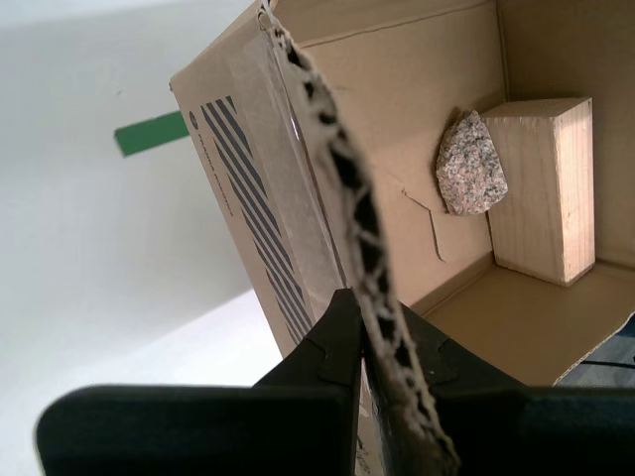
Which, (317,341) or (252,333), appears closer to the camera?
(317,341)

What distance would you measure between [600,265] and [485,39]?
0.178 meters

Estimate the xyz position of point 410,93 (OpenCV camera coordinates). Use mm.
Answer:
(52, -91, 237)

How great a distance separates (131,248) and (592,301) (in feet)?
0.911

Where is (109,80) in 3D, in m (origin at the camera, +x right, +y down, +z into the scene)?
(-0.089, -0.067, 0.160)

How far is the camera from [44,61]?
147 mm

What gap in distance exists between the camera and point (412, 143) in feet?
0.806

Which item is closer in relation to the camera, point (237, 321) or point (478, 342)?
point (237, 321)

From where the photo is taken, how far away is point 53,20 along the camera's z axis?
5.75 inches

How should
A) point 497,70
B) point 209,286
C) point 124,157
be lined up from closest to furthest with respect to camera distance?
point 124,157, point 209,286, point 497,70

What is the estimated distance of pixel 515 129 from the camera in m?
0.243

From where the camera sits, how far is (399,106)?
0.771 ft

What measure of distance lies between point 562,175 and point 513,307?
9.4 centimetres

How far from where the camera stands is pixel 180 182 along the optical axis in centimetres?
18.3

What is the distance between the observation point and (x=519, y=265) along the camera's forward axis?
0.291 meters

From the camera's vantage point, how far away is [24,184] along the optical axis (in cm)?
15.1

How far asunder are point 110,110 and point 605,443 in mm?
186

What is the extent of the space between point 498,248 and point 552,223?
0.051 meters

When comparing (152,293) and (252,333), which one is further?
(252,333)

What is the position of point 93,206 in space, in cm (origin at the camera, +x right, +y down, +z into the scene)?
(-9.8, -1.6, 16.5)

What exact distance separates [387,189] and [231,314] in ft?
0.391

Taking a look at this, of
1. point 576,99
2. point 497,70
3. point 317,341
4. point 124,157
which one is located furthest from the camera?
point 497,70

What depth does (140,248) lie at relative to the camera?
0.587 ft
